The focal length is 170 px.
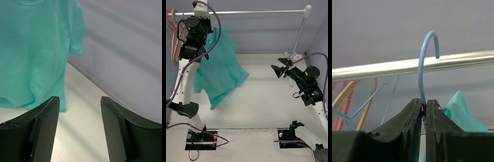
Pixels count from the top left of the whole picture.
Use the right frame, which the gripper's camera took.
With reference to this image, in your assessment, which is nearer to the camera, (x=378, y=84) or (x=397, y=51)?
(x=397, y=51)

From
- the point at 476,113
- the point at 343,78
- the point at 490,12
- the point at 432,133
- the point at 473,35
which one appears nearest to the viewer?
the point at 432,133

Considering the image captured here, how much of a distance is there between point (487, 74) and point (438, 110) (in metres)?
0.48

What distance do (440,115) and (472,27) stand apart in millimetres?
395

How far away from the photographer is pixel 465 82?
0.56 m

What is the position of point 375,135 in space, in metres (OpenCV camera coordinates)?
(-0.015, 0.022, 0.069)

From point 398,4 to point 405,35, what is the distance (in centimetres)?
8.1

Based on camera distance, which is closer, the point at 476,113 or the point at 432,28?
the point at 432,28

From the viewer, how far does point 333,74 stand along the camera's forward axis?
23.1 centimetres

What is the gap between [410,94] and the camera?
2.034 ft

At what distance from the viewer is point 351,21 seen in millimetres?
455

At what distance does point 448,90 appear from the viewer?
1.949 feet

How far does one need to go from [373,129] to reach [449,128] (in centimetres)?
76.5

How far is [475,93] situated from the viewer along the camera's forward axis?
1.936 ft

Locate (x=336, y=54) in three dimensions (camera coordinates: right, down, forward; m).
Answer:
(-0.225, -0.079, 0.528)

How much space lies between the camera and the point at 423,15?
424 millimetres

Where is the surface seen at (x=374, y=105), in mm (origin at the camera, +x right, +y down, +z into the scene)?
(-148, 96, 677)

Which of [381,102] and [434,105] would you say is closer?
[434,105]

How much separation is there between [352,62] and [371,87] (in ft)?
0.36

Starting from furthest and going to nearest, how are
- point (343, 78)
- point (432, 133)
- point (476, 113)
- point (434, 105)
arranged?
point (476, 113) → point (343, 78) → point (434, 105) → point (432, 133)

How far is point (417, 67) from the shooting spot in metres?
0.22

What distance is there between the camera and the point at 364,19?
17.60 inches

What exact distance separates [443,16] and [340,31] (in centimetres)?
27.6
